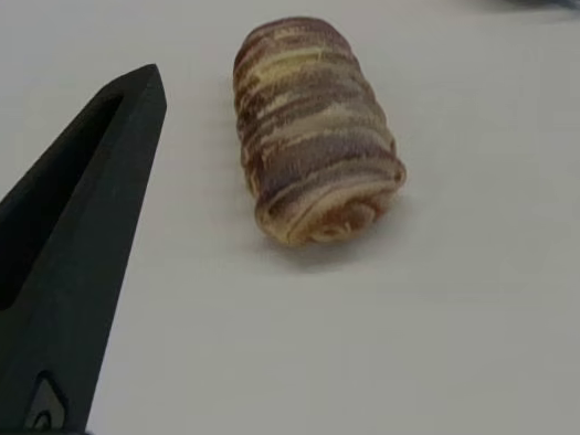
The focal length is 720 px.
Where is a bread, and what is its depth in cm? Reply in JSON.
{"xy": [325, 173], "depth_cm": 29.7}
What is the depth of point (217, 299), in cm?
29.7
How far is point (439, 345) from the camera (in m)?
0.274
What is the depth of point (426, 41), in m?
0.440
